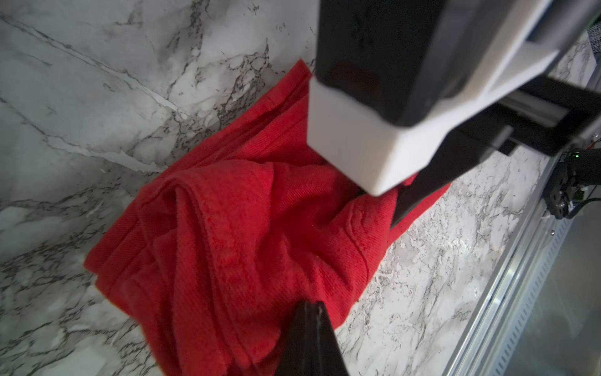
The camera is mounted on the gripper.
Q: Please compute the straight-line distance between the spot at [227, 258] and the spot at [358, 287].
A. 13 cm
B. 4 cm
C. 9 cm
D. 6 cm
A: D
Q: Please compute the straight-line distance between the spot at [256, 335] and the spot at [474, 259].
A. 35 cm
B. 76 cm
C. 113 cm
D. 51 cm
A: A
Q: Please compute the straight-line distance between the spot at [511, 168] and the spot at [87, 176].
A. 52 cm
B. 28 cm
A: A
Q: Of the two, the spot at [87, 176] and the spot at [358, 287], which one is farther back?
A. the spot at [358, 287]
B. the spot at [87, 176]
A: B
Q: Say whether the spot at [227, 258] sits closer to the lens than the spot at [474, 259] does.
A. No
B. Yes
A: B
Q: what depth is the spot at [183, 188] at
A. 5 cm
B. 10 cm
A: B
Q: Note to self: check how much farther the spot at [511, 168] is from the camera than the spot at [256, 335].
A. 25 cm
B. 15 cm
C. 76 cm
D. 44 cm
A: A
